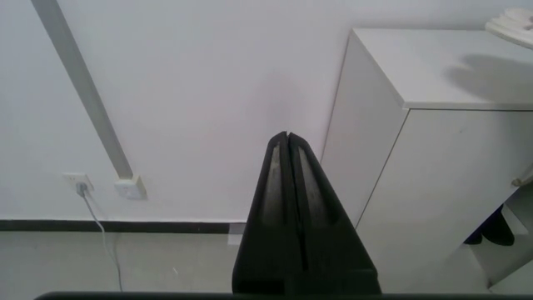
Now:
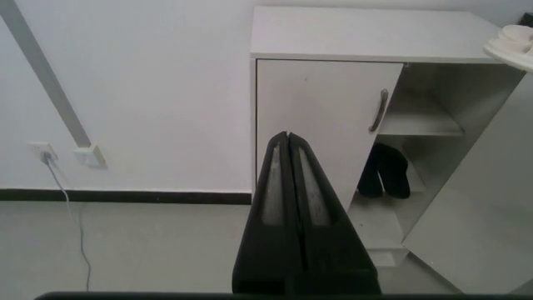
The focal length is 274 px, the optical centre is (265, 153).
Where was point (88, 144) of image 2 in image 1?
[130, 175]
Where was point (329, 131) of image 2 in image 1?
[461, 183]
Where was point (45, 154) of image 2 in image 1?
[81, 186]
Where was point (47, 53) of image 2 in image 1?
[95, 81]
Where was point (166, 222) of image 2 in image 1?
[212, 254]
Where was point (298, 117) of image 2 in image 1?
[432, 170]
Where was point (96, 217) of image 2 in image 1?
[133, 250]
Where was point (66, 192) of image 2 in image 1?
[100, 223]
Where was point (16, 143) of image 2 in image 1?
[50, 175]
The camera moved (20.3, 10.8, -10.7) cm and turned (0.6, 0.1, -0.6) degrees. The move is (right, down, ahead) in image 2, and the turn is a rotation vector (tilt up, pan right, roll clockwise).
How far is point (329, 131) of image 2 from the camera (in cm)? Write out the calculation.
Match in image 1: (461, 183)
Lens distortion: small
Corrected for the turn = (461, 183) rotated by (-0.6, -0.1, 0.6) degrees = (460, 188)
Shift in x = 460 - 329 = 131 px
Pixels from centre = 460 - 265 = 195 px
Depth = (focal length * move right - pixels from centre * move ahead) / shift = (274 * 20.3 - 195 * (-10.7)) / 131 = (5562.2 - (-2086.5)) / 131 = 7648.7 / 131 = 58.4 cm
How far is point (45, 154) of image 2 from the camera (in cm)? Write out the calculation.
Match in image 1: (81, 186)
Lens distortion: small
Corrected for the turn = (81, 186) rotated by (-0.6, -0.1, 0.6) degrees = (80, 187)
Shift in x = 80 - 45 = 35 px
Pixels from centre = 80 - 265 = -185 px
Depth = (focal length * move right - pixels from centre * move ahead) / shift = (274 * 20.3 - (-185) * (-10.7)) / 35 = (5562.2 - 1979.5) / 35 = 3582.7 / 35 = 102.4 cm
